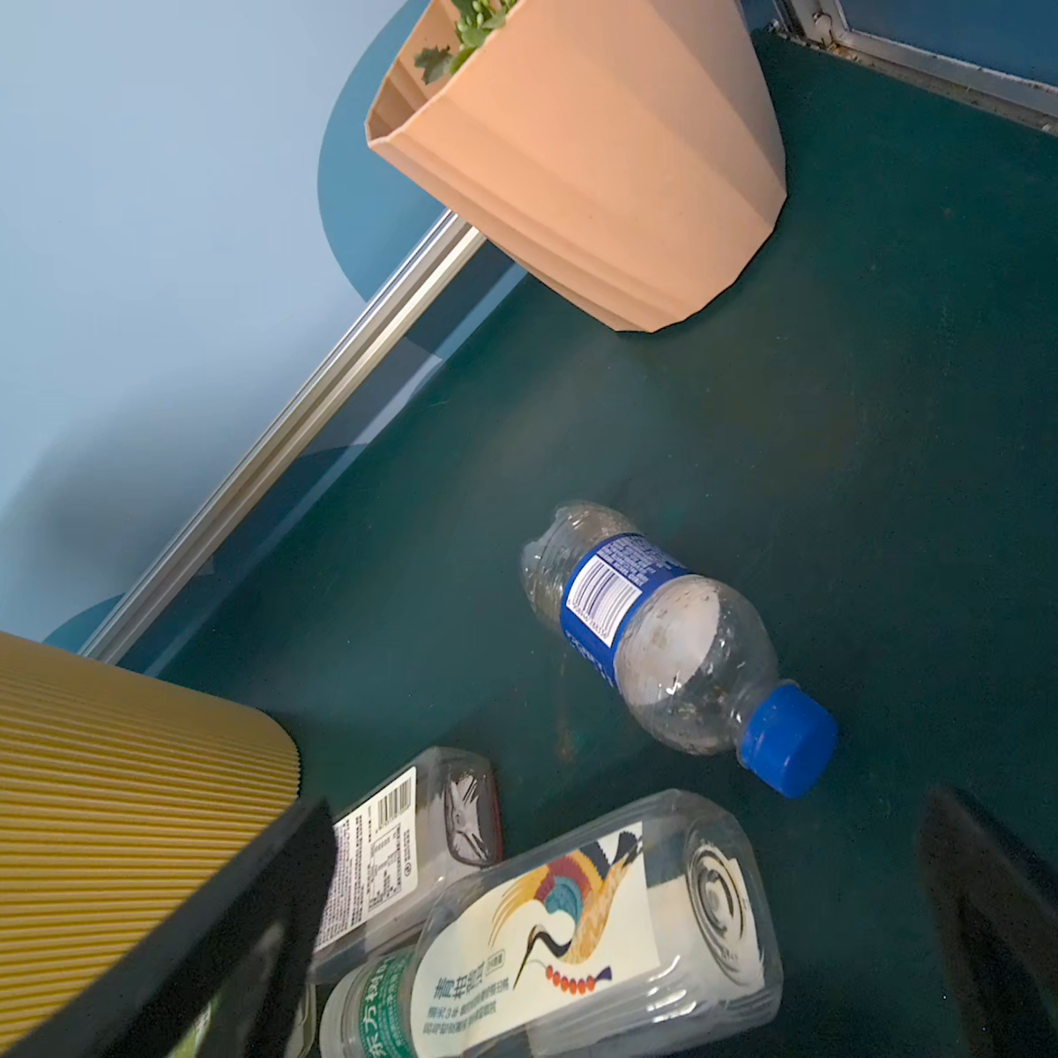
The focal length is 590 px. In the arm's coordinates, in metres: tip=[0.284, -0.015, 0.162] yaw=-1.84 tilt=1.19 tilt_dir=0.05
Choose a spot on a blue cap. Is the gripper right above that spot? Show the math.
Blue cap: at (786, 747)
Spot straight below the gripper: (888, 875)
Offset right in the image ≈ -0.011 m
Offset up in the image ≈ 0.031 m
Image right, in the arm's axes = (cos(yaw), sin(yaw)) = (cos(-1.84), sin(-1.84)) = (-0.266, -0.964)
Image up, in the arm's axes = (-sin(yaw), cos(yaw)) = (0.964, -0.266)
Move = offset right × image right + offset up × image up = -0.011 × (-0.266, -0.964) + 0.031 × (0.964, -0.266) = (0.033, 0.002) m
Target = tip + move = (0.284, -0.015) + (0.033, 0.002) = (0.317, -0.013) m
Distance to move = √(0.033² + 0.002²) = 0.033 m
Lined up (within 0.02 m)? 0.033 ≥ 0.02, so no
